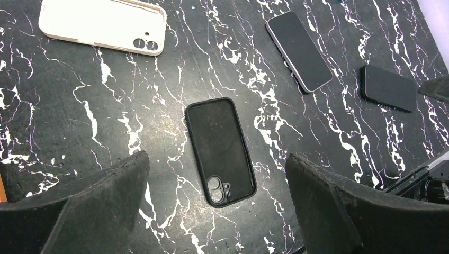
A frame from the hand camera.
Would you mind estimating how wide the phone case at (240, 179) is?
0.079 m
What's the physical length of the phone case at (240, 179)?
0.153 m
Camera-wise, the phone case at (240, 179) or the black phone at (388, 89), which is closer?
The phone case
